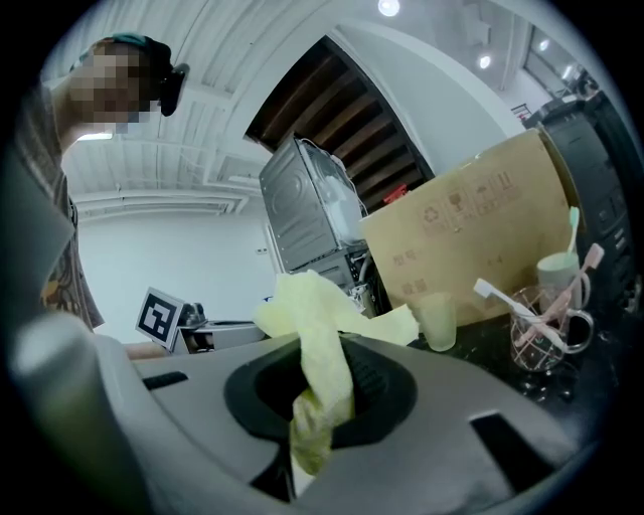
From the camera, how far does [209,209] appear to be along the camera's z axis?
195.9 centimetres

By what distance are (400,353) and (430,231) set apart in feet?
1.002

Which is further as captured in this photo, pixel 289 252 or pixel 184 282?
pixel 184 282

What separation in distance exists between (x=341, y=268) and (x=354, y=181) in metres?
1.565

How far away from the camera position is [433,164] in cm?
137.8

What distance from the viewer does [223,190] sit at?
187.5 cm

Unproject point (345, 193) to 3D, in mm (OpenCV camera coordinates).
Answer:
(142, -358, 880)

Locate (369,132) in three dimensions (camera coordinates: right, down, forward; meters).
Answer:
(0.499, -1.263, 1.305)

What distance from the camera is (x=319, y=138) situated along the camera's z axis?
4.750 ft

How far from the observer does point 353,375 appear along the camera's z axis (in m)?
0.081

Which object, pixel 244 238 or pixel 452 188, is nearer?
pixel 452 188

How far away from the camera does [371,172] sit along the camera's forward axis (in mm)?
1764

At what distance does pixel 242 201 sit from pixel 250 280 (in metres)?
1.246

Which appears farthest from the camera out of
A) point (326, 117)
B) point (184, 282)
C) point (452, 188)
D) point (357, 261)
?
point (184, 282)

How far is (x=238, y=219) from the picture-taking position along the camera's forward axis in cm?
239.4

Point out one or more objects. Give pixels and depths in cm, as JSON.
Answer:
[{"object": "cloth", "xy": [320, 353], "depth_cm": 8.4}]

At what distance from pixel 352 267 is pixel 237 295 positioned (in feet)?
6.431

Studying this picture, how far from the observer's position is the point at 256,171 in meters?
1.903
